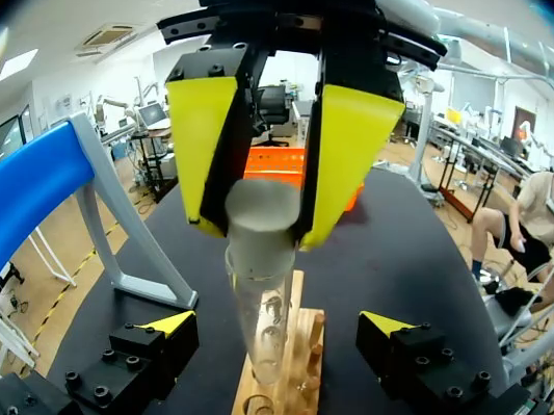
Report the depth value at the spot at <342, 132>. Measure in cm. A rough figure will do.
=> Estimated at 8 centimetres.
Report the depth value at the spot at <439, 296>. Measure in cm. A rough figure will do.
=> Estimated at 25 centimetres.
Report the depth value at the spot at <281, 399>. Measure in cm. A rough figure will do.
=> Estimated at 15 centimetres.
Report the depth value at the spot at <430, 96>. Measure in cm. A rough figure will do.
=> Estimated at 159 centimetres.
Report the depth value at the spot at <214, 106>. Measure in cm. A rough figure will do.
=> Estimated at 8 centimetres.
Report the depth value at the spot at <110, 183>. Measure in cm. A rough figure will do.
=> Estimated at 17 centimetres.
